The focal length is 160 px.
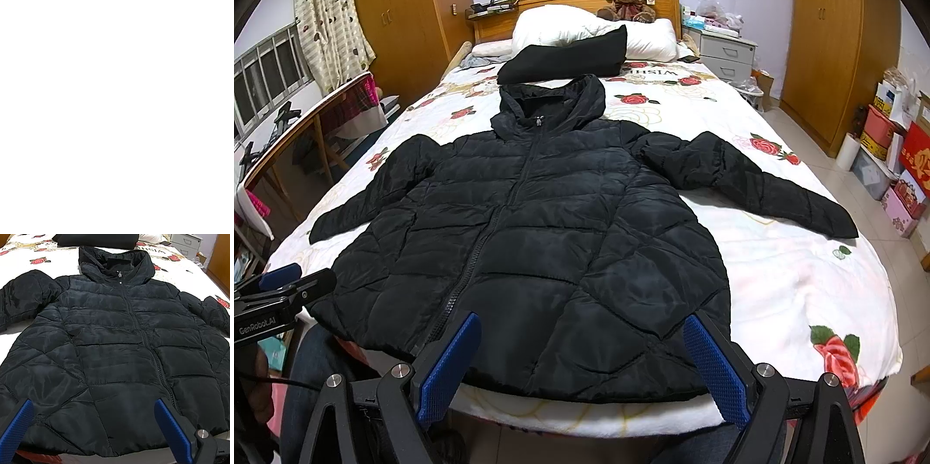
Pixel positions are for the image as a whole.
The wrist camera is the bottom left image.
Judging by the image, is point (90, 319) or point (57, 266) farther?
point (57, 266)

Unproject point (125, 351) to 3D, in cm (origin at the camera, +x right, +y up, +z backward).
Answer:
(1.8, -0.4, -27.3)

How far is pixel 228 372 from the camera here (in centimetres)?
26.7

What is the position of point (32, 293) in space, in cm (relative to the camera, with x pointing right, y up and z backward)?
(-20.1, 14.1, -34.9)

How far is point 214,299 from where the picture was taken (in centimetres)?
49.4

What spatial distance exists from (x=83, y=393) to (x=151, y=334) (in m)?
0.191

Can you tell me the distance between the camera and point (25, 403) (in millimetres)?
92

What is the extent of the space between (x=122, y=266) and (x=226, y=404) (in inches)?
21.12

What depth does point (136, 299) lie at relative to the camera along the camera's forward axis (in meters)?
0.460

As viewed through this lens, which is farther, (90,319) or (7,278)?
(7,278)

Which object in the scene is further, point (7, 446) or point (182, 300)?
point (182, 300)

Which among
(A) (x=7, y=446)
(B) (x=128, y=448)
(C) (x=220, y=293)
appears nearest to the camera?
(A) (x=7, y=446)

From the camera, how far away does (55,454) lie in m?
0.144

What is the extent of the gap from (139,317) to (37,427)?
0.328m

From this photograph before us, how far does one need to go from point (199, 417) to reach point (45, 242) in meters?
1.297

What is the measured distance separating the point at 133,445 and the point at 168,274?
0.787 meters

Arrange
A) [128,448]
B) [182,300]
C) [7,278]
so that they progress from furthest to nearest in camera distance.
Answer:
[7,278], [182,300], [128,448]

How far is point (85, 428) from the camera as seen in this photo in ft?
0.524

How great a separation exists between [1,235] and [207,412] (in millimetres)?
1815

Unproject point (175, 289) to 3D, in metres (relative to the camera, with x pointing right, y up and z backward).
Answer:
(0.221, 0.209, -0.530)

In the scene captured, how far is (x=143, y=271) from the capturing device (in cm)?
52.9

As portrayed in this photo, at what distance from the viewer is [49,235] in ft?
3.509

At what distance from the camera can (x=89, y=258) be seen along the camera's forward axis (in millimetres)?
546
